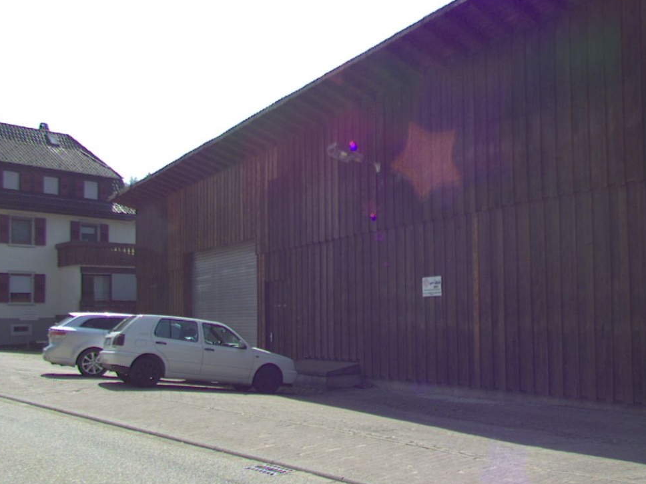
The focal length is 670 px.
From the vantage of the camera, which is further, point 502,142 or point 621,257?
point 502,142

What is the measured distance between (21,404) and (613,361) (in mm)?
9410

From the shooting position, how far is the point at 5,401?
11.5 m

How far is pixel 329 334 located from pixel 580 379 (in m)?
7.59

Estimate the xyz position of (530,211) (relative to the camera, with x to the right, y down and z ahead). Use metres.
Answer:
(3.61, -0.52, 11.33)

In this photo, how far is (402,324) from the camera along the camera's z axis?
46.6 feet

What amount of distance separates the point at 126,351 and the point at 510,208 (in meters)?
7.57

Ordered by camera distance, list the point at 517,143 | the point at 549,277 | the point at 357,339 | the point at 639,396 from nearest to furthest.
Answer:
the point at 639,396 → the point at 549,277 → the point at 517,143 → the point at 357,339

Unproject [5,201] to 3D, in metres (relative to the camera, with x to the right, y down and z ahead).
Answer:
(-16.08, -1.92, 36.03)

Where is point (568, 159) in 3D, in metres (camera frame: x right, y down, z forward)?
(4.02, -1.32, 10.67)

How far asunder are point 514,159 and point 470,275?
7.48 feet

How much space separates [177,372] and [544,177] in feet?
25.4

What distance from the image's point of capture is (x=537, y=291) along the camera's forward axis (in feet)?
36.5

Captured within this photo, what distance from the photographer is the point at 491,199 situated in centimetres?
1215

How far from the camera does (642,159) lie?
954 cm

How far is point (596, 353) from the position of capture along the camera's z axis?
32.9 ft

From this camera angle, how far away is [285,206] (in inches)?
742

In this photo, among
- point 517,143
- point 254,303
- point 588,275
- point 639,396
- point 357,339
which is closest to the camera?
point 639,396

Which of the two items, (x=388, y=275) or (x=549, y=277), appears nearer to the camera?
(x=549, y=277)

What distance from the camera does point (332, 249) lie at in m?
16.7

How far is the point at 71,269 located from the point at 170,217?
12.5 metres

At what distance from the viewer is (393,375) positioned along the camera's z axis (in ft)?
47.4

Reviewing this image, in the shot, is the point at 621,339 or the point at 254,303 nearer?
the point at 621,339
